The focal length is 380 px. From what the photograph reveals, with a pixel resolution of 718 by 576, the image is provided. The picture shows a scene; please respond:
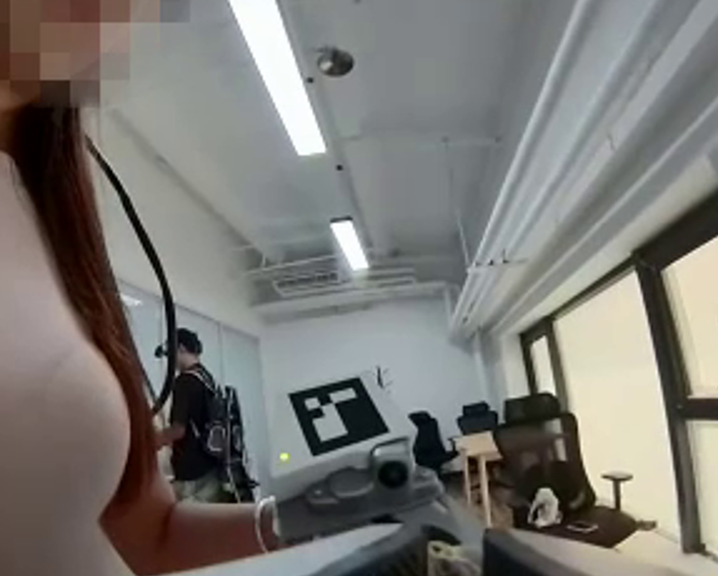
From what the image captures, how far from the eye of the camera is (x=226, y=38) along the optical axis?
7.476ft

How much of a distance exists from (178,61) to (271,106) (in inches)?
29.27

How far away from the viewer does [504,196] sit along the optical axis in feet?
5.597

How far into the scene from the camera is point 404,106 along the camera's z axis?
286.6 centimetres

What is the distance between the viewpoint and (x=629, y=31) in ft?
2.553

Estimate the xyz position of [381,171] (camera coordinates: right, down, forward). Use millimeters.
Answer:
(191, -1124, 3656)

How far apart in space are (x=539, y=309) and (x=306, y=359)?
3.737 meters

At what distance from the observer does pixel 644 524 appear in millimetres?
1592

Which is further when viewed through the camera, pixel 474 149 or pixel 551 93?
pixel 474 149

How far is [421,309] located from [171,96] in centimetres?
409.8

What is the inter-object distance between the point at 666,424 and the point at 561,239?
1.264 meters

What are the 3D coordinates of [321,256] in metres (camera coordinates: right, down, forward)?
(-0.519, -0.430, 5.334)

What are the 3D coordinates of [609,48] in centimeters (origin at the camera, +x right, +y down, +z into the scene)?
(65.3, -71.2, 84.2)

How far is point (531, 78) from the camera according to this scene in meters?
2.085

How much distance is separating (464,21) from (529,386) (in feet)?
12.546

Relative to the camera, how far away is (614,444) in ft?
7.043

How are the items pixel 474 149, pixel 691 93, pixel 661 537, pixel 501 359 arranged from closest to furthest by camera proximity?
1. pixel 691 93
2. pixel 661 537
3. pixel 474 149
4. pixel 501 359

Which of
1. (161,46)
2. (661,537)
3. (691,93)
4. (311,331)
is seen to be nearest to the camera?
(691,93)

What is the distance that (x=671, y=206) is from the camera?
119.7 cm

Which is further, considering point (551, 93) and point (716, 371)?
point (716, 371)

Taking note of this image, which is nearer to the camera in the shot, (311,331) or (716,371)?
(716,371)

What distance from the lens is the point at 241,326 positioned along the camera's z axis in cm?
550.2

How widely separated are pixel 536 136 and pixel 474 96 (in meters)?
1.719
